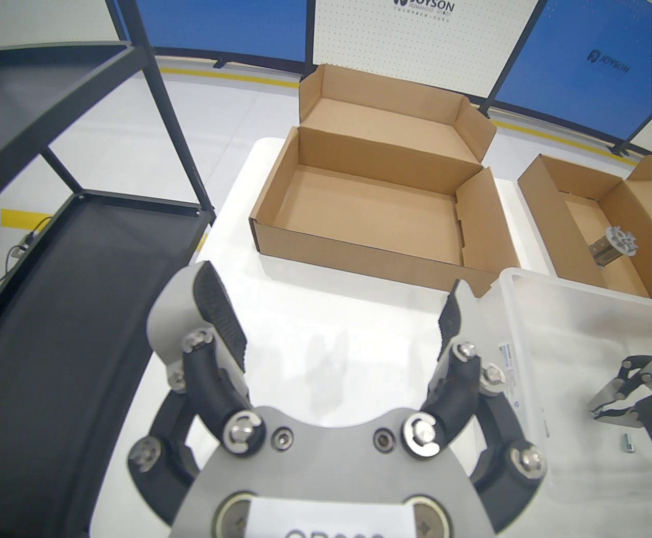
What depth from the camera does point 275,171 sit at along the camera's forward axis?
0.315 m

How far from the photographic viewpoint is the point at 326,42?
1.550 m

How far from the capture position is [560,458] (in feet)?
0.780

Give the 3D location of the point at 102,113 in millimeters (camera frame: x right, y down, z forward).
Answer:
(-1367, -979, 1409)

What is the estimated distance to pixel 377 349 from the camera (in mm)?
279

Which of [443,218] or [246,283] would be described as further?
[443,218]

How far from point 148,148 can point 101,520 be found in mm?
1614

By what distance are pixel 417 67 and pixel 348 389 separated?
209.3cm

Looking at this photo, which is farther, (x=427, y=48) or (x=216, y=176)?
(x=427, y=48)

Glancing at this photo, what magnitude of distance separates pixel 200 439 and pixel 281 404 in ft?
0.263

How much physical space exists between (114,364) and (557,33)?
2.697 meters

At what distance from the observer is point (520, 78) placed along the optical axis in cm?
159.9

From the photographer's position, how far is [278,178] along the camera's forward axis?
32.9cm

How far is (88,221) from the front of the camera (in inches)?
19.09

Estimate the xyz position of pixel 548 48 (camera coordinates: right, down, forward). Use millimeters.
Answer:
(1525, -1502, 1428)

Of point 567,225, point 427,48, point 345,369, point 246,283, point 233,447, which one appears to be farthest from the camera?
point 427,48

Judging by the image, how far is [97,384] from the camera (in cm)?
30.8

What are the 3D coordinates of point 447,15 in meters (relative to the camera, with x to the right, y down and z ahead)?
(0.765, -1.561, 1.357)

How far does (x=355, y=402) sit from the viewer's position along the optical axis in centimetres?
24.9

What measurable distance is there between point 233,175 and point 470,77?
173.7 cm

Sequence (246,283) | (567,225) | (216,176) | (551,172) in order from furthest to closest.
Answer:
(216,176), (551,172), (567,225), (246,283)

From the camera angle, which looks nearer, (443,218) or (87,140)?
(443,218)

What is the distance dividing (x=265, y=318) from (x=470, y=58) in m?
2.173
